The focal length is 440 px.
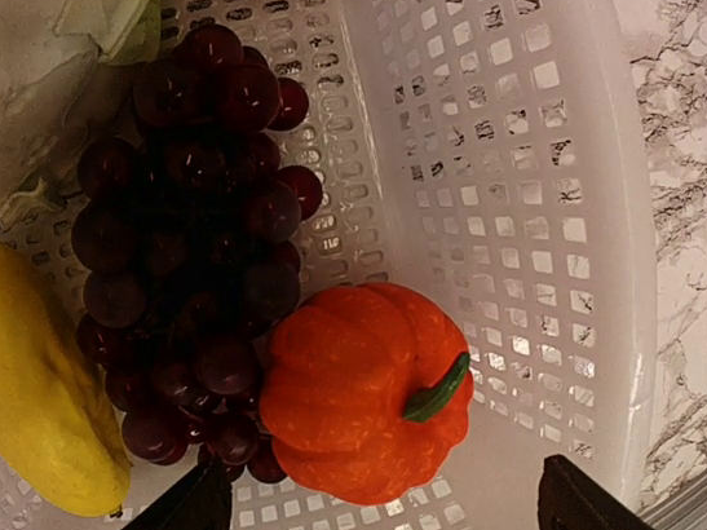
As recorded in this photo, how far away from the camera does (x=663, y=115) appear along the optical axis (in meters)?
0.208

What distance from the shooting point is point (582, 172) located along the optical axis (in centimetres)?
10.0

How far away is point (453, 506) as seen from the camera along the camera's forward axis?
0.487 feet

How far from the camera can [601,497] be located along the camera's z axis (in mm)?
66

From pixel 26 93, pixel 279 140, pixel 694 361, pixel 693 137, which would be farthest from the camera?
pixel 694 361

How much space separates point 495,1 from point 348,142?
0.298ft

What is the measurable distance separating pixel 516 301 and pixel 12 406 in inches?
7.02

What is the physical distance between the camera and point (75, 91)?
10.1cm

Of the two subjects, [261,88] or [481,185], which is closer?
[261,88]

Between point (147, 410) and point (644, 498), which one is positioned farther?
point (644, 498)

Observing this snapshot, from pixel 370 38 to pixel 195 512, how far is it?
0.171 m

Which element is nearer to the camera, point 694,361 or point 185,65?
point 185,65

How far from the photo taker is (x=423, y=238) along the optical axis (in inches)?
6.92

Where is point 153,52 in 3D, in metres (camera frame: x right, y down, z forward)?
(-0.067, -0.069, 0.122)

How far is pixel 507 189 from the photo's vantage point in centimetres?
12.6

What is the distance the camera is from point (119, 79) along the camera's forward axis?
0.118 meters

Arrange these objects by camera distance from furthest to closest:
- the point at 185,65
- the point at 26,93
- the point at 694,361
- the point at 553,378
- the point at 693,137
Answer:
the point at 694,361 → the point at 693,137 → the point at 553,378 → the point at 185,65 → the point at 26,93

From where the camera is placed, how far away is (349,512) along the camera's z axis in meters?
0.160

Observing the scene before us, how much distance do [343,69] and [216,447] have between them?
6.32 inches

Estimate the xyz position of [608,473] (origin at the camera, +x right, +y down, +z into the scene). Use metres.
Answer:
(0.082, 0.069, 0.114)

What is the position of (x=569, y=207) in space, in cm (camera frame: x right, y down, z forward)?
(5.8, -1.6, 10.8)

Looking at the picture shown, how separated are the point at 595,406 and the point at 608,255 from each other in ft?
0.164

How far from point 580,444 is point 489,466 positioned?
44mm
